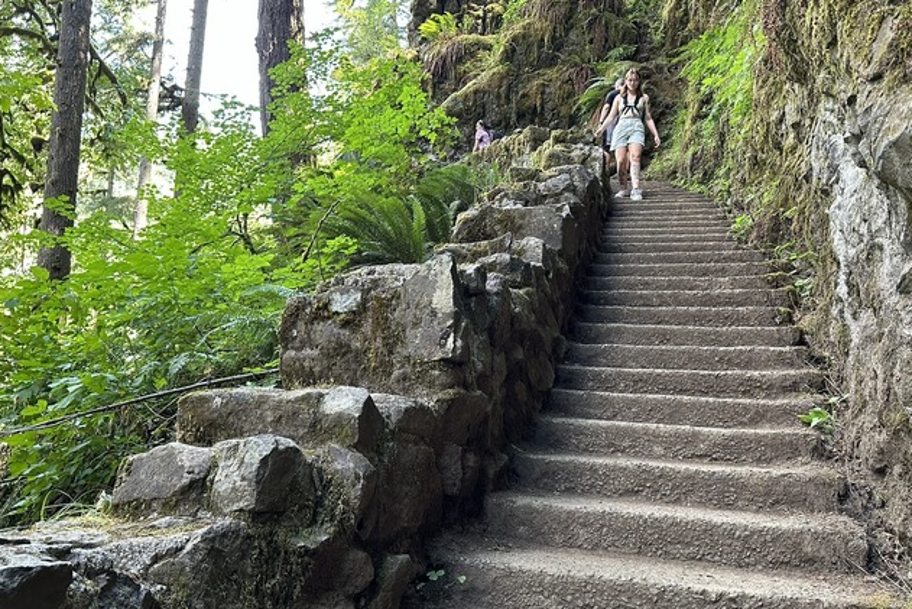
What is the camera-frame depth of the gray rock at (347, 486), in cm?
236.5
